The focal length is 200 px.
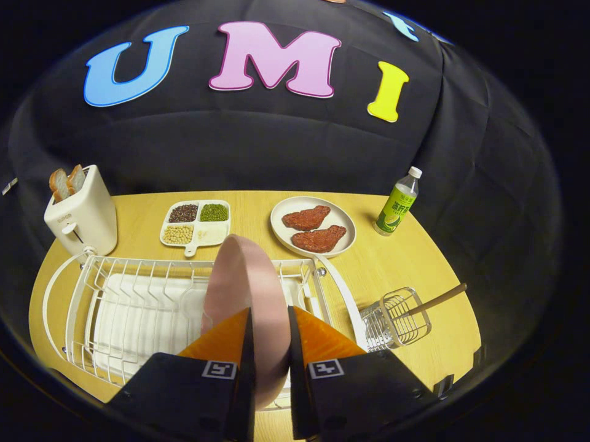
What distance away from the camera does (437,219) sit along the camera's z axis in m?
0.807

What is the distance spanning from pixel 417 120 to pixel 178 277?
1014 mm

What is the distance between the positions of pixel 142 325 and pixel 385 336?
36.5 cm

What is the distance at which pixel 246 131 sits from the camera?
0.489m

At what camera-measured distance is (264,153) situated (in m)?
0.555

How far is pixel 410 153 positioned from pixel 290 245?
776 millimetres

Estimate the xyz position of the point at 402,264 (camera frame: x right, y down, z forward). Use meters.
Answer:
(0.264, 0.115, 0.427)

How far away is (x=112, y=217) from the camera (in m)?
0.328

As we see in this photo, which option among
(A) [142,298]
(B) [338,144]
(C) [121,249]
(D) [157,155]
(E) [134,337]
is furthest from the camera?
(B) [338,144]

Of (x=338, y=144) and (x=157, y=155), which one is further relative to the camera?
(x=338, y=144)

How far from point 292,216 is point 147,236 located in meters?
0.341

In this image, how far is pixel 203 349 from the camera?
0.072m

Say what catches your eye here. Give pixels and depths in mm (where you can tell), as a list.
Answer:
- pink plate [244,276]
- small wire basket [396,317]
- toaster [81,215]
- spoon [437,299]: 198 mm
- white dish rack [133,301]: 228 mm
- bottle [397,202]: 436 mm

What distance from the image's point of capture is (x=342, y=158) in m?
0.659

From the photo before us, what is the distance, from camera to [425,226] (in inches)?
34.22

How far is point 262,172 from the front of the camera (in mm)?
598

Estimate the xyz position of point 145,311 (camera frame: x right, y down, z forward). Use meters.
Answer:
(-0.234, 0.166, 0.223)
